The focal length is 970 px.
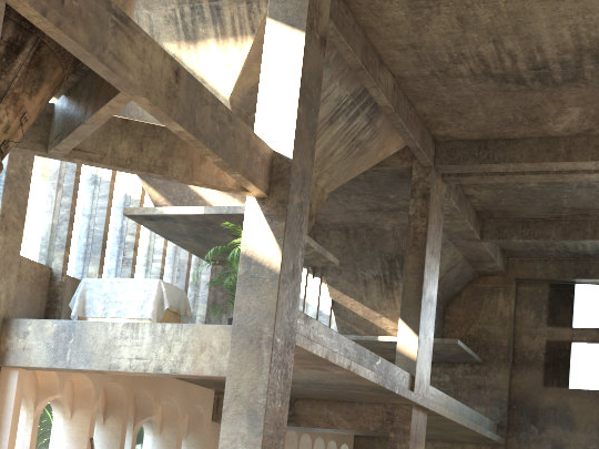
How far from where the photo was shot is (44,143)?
1244 centimetres

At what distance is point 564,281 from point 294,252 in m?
16.8

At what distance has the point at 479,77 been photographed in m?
17.4

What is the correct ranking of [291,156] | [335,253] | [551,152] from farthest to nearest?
[335,253] → [551,152] → [291,156]

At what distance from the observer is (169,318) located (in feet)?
48.6

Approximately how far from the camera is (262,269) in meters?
12.8

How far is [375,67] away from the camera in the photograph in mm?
16905

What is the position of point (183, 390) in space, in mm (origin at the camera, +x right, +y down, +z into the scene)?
(-2259, 3228, 18859)

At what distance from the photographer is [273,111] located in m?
13.5

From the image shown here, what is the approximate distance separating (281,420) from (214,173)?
3.34m

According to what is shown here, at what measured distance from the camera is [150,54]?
10.5 meters

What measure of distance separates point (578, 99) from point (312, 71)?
20.6ft

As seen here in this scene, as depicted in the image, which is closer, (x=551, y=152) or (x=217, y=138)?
(x=217, y=138)

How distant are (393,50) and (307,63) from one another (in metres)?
3.57

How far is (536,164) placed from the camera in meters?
19.6

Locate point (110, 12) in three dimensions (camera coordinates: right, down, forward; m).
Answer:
(-1.80, -2.00, 9.84)

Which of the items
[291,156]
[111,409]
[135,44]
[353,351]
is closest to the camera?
[135,44]

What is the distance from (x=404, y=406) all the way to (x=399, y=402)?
19 cm

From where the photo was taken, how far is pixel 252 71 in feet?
51.3

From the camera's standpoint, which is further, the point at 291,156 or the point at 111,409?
the point at 111,409

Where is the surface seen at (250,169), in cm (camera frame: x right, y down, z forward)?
(-62, -68, 1260)

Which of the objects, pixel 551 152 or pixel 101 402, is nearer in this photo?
pixel 101 402

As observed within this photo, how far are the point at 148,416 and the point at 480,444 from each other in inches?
497
